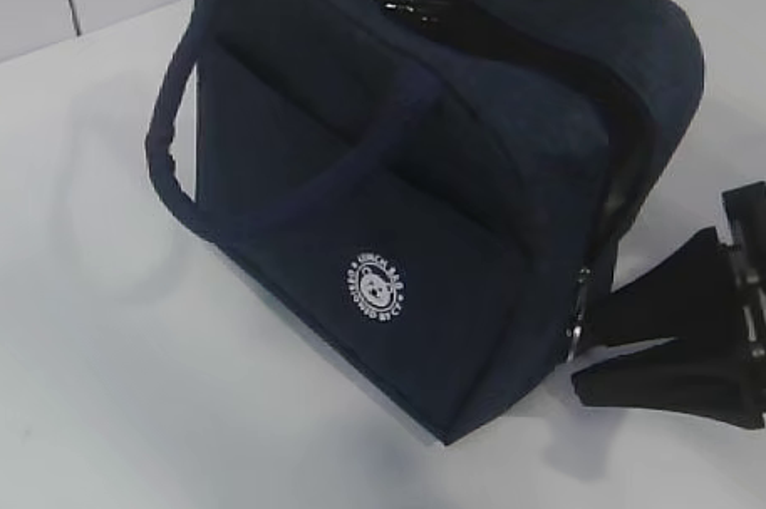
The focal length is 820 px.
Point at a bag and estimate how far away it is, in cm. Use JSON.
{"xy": [429, 163], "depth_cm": 32.1}
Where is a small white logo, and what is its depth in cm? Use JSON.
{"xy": [374, 282], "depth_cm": 38.7}
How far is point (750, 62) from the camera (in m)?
0.62
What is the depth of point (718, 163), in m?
0.55
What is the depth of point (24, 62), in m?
0.62
